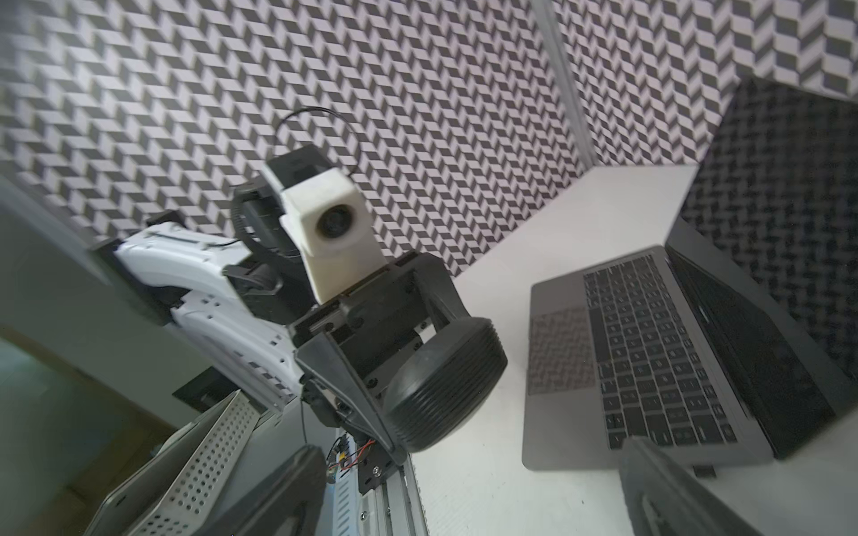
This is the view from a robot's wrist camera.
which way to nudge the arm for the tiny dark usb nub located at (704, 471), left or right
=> right
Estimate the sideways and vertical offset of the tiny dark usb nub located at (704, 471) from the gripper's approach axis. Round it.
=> 0.21 meters right and 0.15 meters down
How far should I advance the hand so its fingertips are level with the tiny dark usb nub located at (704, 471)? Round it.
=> 0.09 meters
